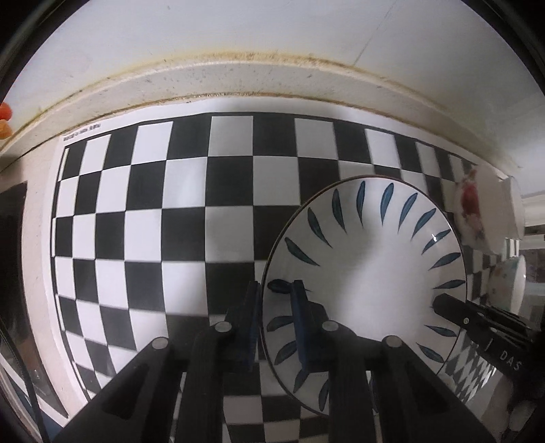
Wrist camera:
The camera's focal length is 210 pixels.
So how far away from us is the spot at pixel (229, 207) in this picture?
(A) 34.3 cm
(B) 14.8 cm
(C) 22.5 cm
(B)

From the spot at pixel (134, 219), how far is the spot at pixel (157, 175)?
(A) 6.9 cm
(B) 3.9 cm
(B)

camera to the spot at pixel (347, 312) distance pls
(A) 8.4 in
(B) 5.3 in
(B)

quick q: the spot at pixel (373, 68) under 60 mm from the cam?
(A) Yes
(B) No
(B)

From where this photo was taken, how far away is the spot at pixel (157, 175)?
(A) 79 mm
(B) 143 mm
(B)

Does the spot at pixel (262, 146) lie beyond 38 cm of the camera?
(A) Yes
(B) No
(B)

